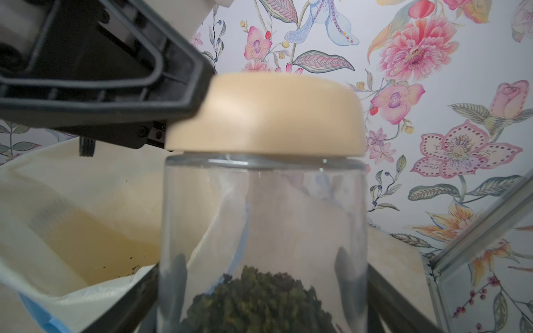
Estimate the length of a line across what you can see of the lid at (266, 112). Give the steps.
True span ≈ 5.4 cm
Edges: (199, 110), (363, 117)
Span in pixels = sqrt((363 - 199)^2 + (117 - 110)^2) = 164 px
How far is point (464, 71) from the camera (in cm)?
39.3
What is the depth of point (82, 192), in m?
0.291
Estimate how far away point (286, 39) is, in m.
0.532
